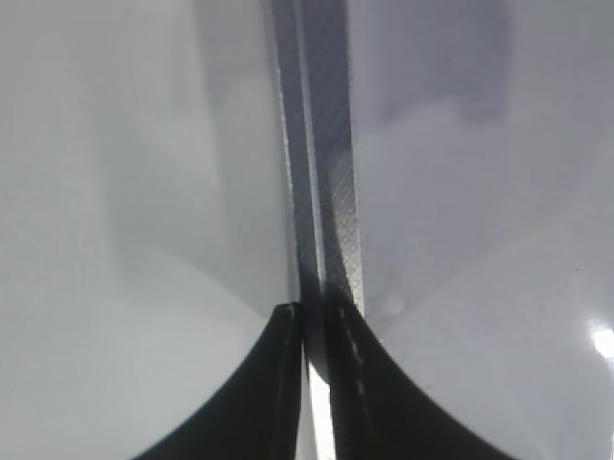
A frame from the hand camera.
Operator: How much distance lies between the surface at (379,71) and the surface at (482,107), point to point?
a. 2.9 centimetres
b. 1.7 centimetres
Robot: a
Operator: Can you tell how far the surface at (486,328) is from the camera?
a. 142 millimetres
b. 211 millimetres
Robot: a
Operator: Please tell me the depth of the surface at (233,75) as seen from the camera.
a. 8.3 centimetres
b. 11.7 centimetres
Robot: b
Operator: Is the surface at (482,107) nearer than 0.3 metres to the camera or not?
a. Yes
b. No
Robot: a
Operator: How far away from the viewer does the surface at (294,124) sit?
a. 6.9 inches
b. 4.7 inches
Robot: b
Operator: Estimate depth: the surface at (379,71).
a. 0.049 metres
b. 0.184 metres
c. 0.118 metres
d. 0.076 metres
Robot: c
